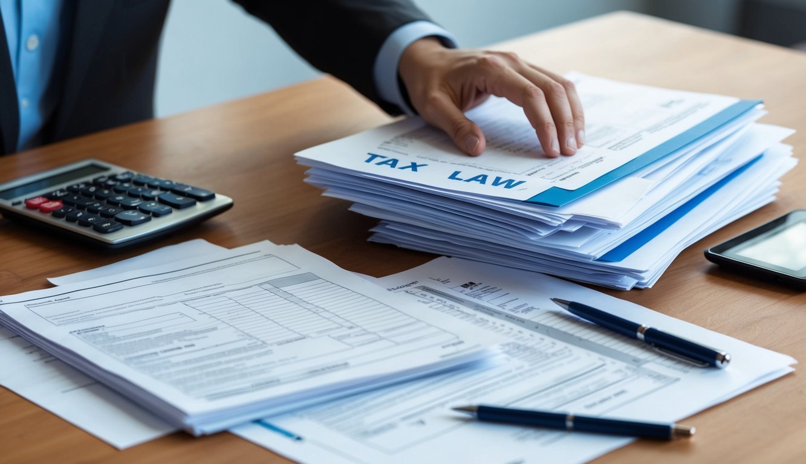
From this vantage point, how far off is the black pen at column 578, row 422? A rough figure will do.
Around 71 cm.

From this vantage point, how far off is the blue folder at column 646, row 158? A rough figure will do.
Around 92 cm.

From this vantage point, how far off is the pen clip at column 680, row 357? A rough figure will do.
Around 77 cm.

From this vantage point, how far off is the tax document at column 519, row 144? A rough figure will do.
Around 99 cm.

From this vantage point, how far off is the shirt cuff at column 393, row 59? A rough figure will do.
Around 115 cm.

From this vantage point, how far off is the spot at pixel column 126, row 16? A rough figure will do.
Around 127 cm.

